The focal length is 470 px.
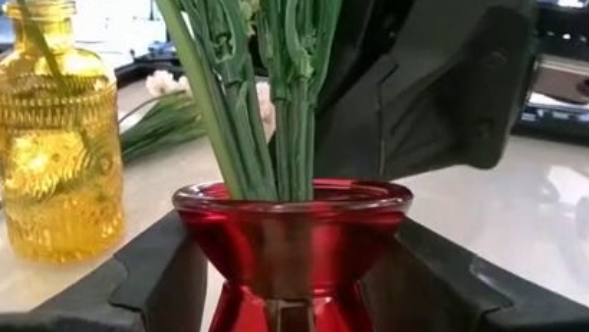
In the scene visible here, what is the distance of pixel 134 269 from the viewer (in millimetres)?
70

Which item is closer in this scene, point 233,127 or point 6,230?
point 233,127

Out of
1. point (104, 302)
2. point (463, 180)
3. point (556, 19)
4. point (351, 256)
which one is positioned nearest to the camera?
point (104, 302)

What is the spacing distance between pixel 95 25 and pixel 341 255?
4.204m

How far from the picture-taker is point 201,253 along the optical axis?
3.41 inches

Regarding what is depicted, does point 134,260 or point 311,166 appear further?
point 311,166

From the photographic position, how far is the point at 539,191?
368 mm

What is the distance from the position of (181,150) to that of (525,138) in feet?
1.064

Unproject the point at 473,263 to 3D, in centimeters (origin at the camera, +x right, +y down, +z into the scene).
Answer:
(2.7, 1.5, 7.7)

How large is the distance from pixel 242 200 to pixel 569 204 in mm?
338

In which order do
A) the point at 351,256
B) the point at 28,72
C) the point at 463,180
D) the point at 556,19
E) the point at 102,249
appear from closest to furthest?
1. the point at 351,256
2. the point at 556,19
3. the point at 28,72
4. the point at 102,249
5. the point at 463,180

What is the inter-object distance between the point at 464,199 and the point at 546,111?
0.198 meters

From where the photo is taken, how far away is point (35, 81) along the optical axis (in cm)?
20.1

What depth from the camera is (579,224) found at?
33.0 centimetres

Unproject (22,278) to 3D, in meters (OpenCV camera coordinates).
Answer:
(-0.137, 0.057, 0.221)

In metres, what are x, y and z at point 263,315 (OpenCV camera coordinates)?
(-0.006, 0.026, 0.082)

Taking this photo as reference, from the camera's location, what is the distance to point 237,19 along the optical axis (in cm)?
9.0

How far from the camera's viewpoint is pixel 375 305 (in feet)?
0.308

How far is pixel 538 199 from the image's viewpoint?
0.356 meters

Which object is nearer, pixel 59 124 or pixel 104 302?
pixel 104 302

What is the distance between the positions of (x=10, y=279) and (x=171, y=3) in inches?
7.80

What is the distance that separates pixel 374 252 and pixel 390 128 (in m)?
0.046

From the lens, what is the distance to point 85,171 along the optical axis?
224 millimetres
